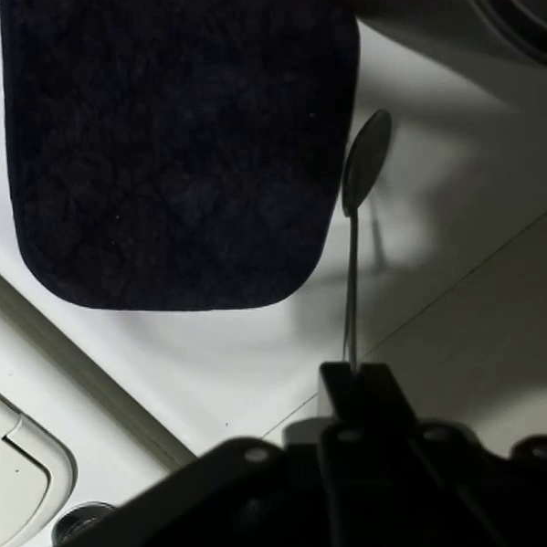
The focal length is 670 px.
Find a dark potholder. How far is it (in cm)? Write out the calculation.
Location: (182, 93)
Opposite edges: (7, 153), (343, 153)
Apparent span = 343 - 7 = 336 px
Real span: about 15.5 cm
Depth = focal length * real span / apparent span = 670 * 15.5 / 336 = 30.9 cm
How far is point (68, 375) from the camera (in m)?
0.343
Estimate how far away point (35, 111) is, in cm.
26.7
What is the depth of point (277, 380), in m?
0.392
